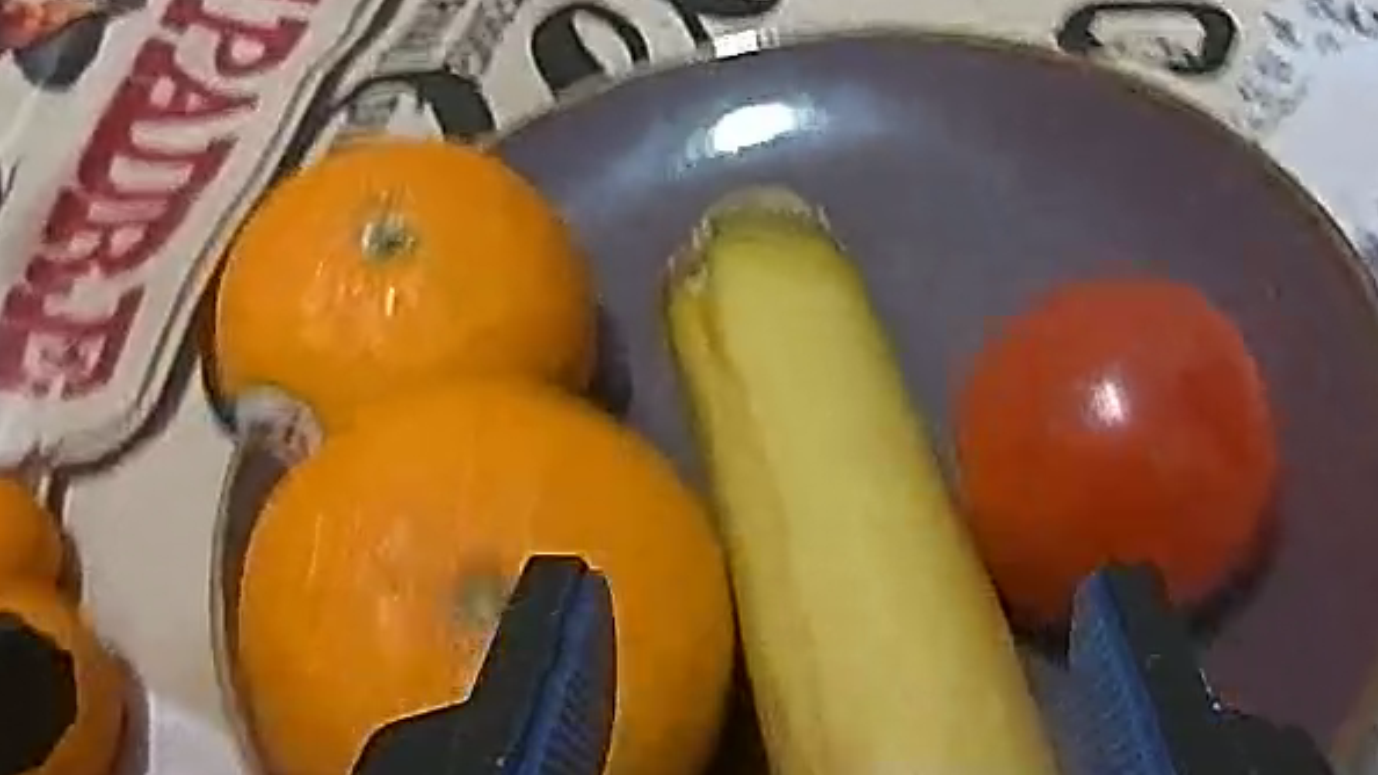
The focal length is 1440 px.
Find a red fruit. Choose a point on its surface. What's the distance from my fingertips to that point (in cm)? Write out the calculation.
Where the fingertips would meet: pixel (843, 651), depth: about 12.9 cm
Red fruit: pixel (1110, 432), depth: about 18.6 cm
Forward = object depth - fingertip depth = 18.6 - 12.9 = 5.7 cm
Right of the fingertips: about 3.6 cm
Down from the fingertips: about -1.3 cm
Total distance = sqrt(forward^2 + right^2 + down^2) = sqrt(5.7^2 + 3.6^2 + (-1.3)^2) = 6.9 cm
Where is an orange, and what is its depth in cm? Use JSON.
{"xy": [402, 263], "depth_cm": 21.2}
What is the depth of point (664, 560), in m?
0.18
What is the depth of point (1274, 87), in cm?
30.2
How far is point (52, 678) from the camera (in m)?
0.13
